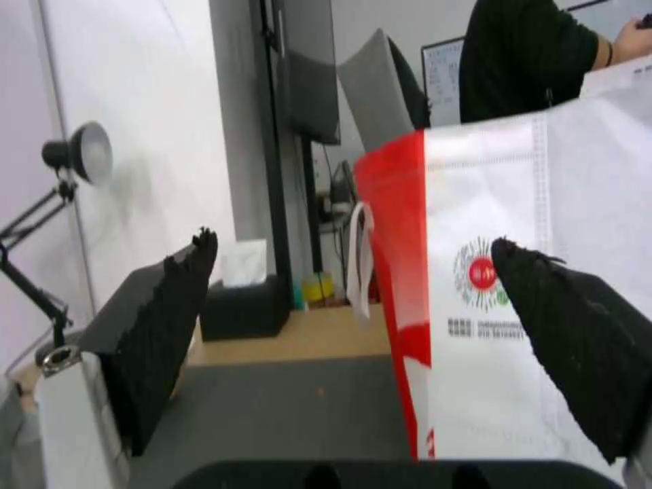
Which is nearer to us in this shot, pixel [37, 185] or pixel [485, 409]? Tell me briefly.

Looks like pixel [485, 409].

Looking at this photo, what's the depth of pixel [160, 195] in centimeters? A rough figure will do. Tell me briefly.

Estimated at 100 cm.

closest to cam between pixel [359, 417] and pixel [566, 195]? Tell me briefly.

That's pixel [566, 195].

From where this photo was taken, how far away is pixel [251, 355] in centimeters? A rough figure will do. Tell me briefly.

I'd estimate 73 cm.

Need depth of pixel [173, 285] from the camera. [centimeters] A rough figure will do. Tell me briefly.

It's roughly 9 cm from the lens.

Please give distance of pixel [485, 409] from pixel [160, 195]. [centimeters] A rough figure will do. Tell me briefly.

Around 99 cm, point to point.

